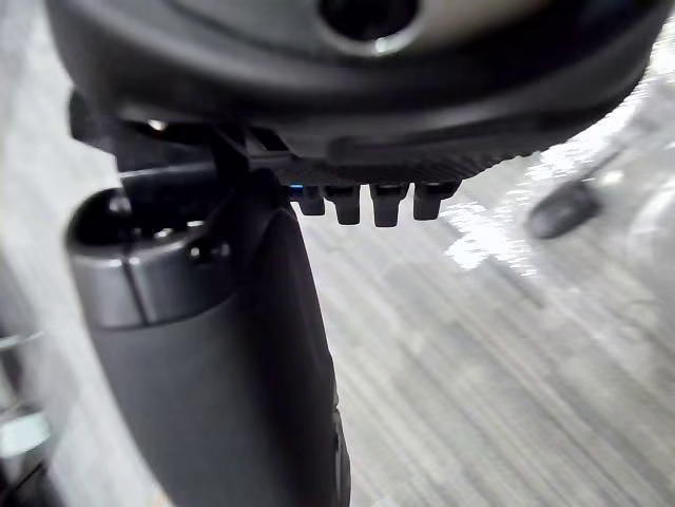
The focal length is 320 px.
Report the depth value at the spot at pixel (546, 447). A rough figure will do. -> roughly 59 centimetres
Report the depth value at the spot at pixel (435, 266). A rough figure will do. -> roughly 65 centimetres
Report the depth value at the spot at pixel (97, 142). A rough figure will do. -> roughly 5 centimetres
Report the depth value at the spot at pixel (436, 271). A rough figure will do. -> roughly 65 centimetres
